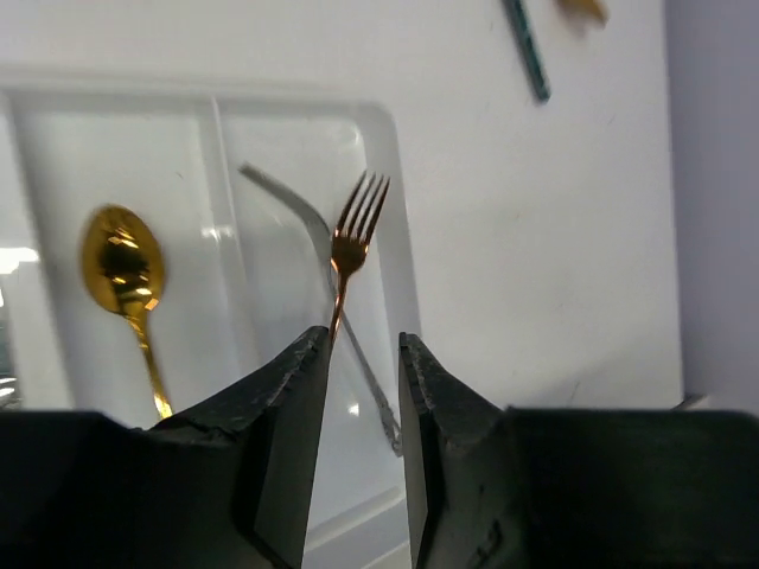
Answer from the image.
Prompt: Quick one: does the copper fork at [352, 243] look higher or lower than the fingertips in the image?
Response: higher

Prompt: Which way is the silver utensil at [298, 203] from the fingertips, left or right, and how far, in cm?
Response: left by 4.3 cm

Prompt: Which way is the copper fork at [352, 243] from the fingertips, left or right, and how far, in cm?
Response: left by 1.0 cm

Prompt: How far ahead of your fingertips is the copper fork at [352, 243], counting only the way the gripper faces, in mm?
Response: approximately 111 mm

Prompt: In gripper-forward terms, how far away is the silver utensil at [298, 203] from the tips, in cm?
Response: approximately 13.0 cm

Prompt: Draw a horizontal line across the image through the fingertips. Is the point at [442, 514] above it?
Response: no

